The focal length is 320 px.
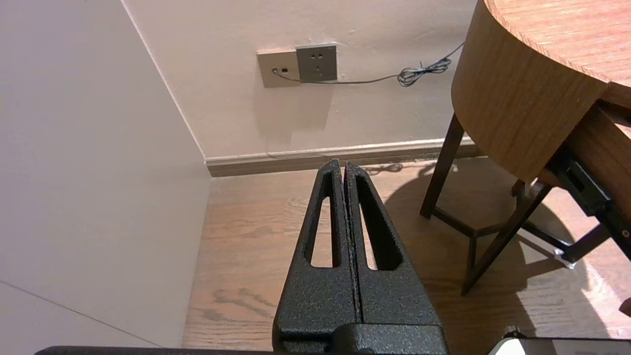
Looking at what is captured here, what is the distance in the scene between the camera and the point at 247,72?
2.313 ft

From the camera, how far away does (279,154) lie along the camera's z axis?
91.4cm

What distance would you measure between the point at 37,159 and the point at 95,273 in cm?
17.7

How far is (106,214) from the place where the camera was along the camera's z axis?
49.3cm

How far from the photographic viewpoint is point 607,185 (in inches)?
12.42

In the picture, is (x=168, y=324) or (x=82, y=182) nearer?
(x=82, y=182)

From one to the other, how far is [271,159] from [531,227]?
671 mm

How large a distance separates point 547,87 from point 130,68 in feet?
2.09

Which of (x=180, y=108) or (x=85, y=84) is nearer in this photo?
(x=85, y=84)

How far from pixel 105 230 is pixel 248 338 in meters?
0.36

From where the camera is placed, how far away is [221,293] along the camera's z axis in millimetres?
734

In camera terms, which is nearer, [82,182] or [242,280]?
[82,182]

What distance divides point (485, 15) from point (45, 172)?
0.56 meters

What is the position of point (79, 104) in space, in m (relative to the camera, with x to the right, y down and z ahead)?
(-0.335, -0.110, 0.455)

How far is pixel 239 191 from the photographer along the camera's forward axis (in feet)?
2.99

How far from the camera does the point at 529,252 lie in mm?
758

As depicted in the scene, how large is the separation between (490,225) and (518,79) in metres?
0.55

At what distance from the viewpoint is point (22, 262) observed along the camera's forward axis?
1.166 ft

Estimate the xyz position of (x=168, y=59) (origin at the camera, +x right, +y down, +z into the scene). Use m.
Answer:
(-0.307, -0.255, 0.671)

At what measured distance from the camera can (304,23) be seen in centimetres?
62.8

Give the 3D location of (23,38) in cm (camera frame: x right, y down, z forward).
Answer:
(-34.1, -16.8, 37.8)
